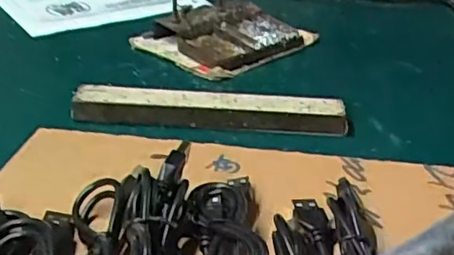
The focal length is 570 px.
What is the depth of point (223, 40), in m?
0.537
